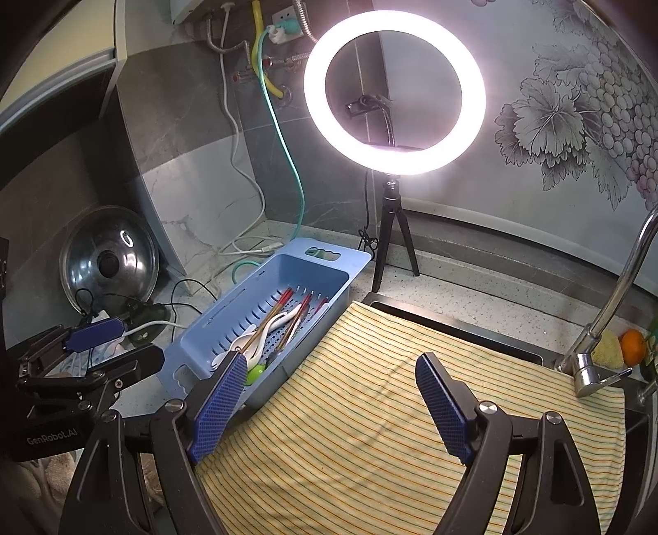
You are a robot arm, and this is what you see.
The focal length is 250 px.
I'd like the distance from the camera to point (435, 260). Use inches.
18.4 in.
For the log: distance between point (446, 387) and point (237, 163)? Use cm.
It's about 66.4 cm.
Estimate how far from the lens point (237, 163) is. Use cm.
About 56.9 cm from the camera.
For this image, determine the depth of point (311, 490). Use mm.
It's roughly 206 mm from the lens.
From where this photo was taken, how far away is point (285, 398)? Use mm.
Point (285, 398) sits about 304 mm away.
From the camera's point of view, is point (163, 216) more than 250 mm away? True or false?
True
